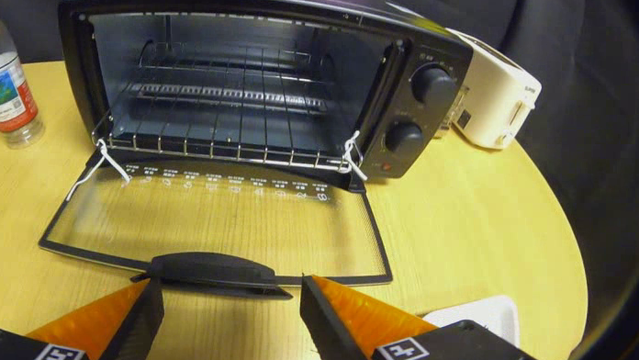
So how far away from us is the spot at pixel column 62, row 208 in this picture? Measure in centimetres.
about 20.2 cm
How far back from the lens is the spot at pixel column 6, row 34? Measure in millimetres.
about 143 mm
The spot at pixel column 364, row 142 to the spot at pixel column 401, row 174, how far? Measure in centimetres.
about 6.6 cm
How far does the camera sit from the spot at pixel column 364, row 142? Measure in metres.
about 0.279 m
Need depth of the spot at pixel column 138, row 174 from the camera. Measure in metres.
about 0.253 m
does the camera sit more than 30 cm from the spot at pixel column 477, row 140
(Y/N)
Y
